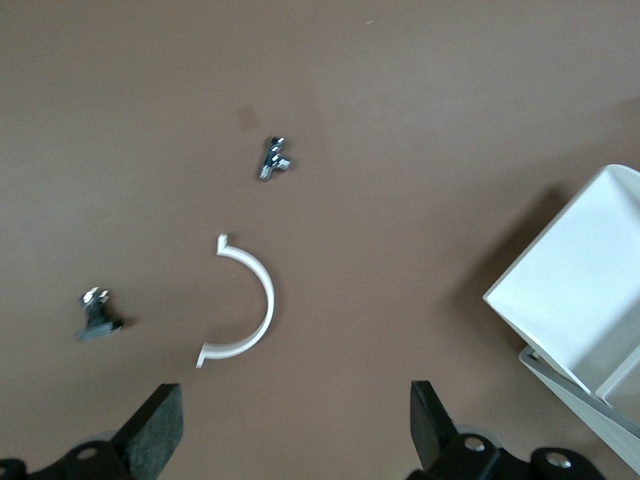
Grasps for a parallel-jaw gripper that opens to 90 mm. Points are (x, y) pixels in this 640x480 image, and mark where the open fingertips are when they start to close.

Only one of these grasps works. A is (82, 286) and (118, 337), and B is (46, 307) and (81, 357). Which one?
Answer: A

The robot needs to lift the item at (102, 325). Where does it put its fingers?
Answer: [[70, 326], [128, 313]]

